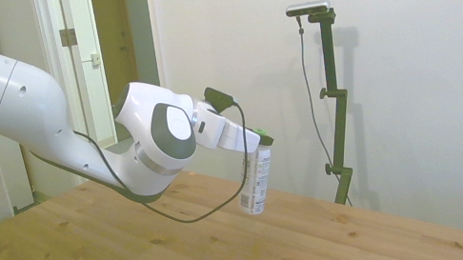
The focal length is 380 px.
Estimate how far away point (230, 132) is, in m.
0.67
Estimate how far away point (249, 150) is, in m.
0.69
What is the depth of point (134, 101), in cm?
62.2
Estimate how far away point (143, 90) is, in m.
0.64
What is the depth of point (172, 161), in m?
0.58
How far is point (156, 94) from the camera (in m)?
0.61
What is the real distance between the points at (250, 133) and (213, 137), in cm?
6.8
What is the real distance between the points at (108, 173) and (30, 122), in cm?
13.7
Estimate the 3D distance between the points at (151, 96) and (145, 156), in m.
0.10
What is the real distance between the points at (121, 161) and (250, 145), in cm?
24.5
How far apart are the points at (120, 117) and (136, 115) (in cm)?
3.7
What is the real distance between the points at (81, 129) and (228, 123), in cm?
27.0
